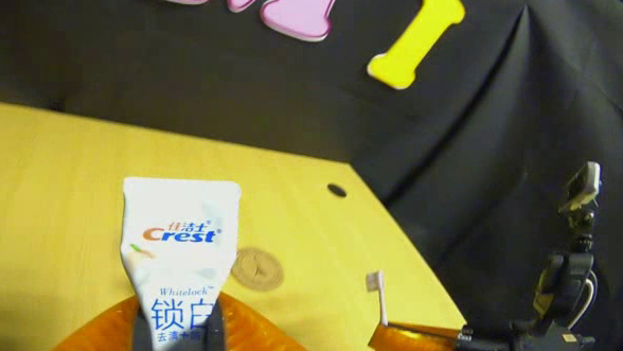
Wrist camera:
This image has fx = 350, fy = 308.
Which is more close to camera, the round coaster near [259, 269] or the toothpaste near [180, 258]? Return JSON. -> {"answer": "toothpaste"}
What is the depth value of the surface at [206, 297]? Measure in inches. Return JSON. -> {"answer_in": 4.7}
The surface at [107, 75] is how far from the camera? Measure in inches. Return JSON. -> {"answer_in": 19.1}
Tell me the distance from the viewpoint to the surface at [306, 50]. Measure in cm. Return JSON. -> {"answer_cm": 59.9}
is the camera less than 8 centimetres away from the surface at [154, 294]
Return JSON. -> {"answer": false}
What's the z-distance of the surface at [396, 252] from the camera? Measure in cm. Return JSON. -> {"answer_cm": 73.5}
